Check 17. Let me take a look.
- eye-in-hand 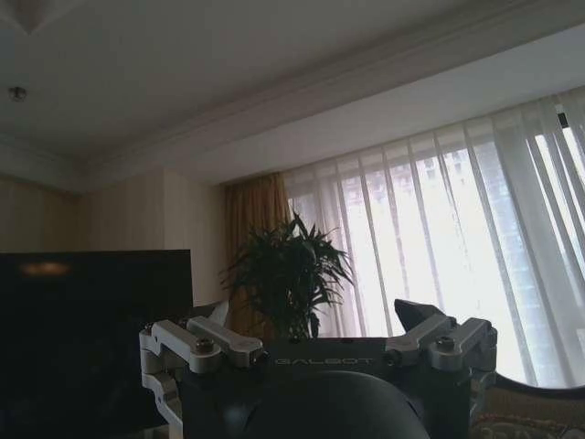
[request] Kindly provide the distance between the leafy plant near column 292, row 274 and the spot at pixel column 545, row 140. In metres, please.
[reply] ~1.84 m
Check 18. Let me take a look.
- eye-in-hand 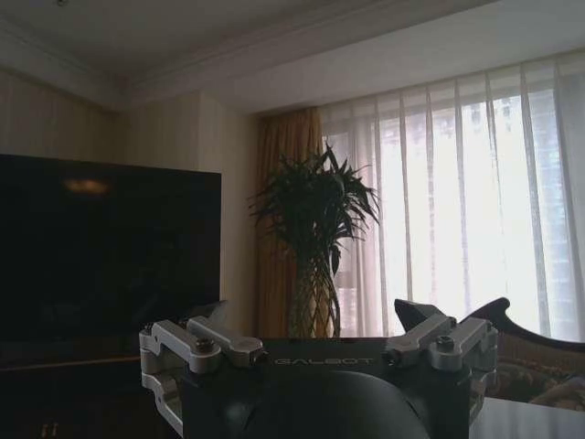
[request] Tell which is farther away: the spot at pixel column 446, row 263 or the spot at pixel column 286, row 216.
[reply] the spot at pixel column 446, row 263
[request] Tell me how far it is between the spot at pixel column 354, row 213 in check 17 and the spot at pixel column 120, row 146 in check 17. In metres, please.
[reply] ~1.73 m
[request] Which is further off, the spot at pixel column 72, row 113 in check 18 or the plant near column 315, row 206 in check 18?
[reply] the spot at pixel column 72, row 113 in check 18
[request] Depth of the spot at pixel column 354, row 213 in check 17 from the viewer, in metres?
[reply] ~2.66 m
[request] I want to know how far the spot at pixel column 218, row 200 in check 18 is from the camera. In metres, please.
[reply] ~2.12 m
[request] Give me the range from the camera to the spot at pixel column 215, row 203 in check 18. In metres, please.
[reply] ~2.11 m
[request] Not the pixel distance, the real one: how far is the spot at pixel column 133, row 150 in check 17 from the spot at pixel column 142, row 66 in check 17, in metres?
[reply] ~0.81 m
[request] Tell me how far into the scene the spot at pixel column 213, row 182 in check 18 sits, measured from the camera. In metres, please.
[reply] ~2.13 m
